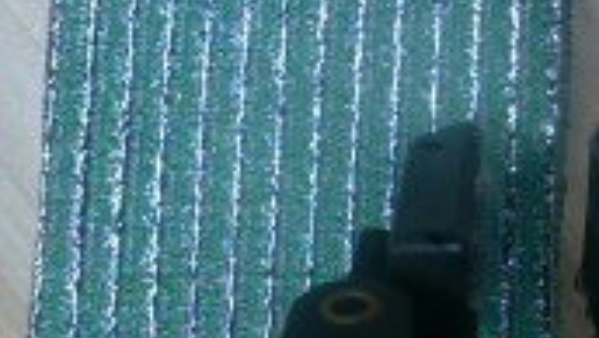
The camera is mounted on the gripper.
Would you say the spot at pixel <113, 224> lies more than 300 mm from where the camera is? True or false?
False
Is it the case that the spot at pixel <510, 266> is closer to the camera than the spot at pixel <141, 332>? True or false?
True
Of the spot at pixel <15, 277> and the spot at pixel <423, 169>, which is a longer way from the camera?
The spot at pixel <15, 277>
